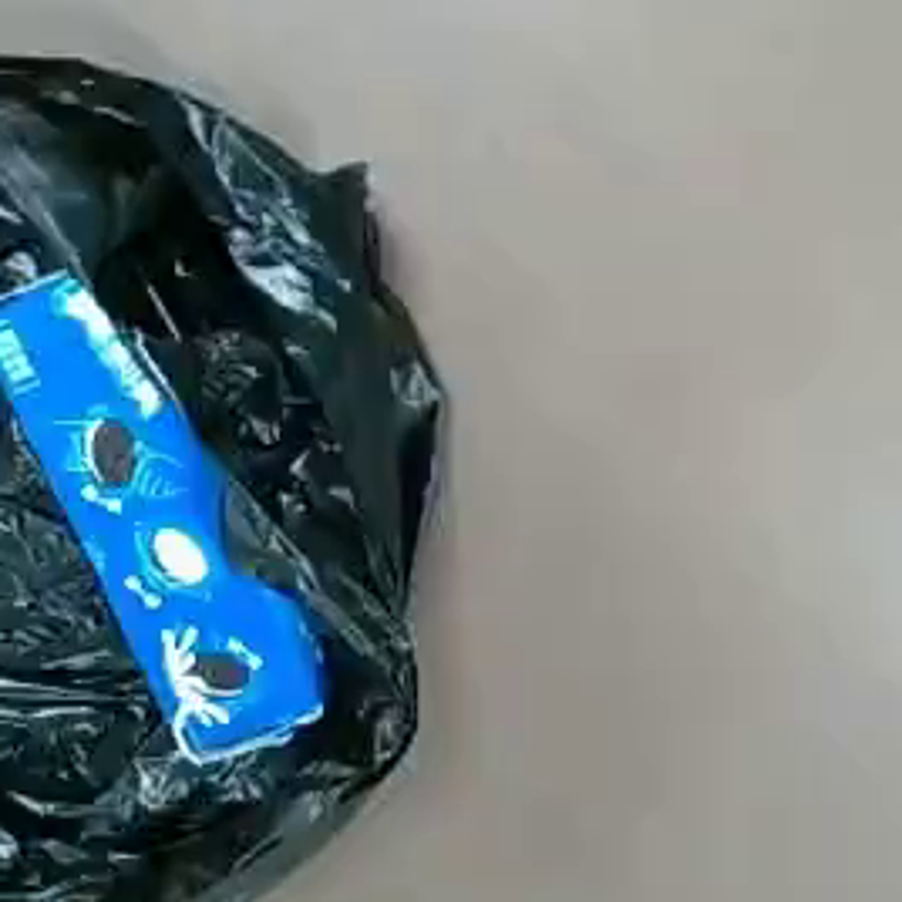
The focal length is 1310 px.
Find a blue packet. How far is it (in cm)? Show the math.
Pixel: (220, 641)
Opposite edges: (41, 281), (271, 742)
Size in the image = √((271 - 41)² + (742 - 281)²) = 515 px
Actual size ≈ 17.6 cm
Distance from the camera = focal length · actual size / size in the image = 1310 · 17.6 / 515 = 44.8 cm
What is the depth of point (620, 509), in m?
0.506
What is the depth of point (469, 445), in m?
0.499
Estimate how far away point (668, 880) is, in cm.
54.9
